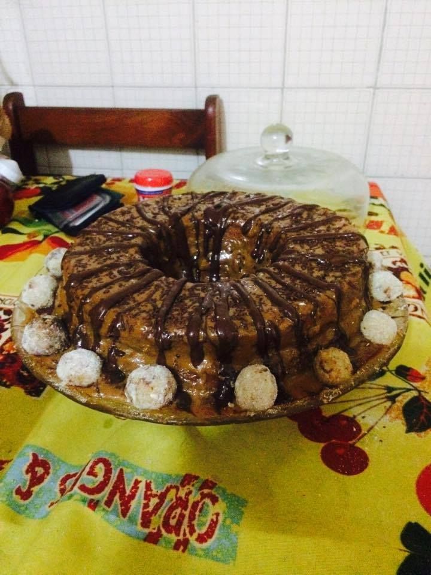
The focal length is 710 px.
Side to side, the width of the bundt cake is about 20.8 cm.
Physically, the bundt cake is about 30.5 cm in length.
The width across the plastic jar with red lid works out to 5.4 cm.
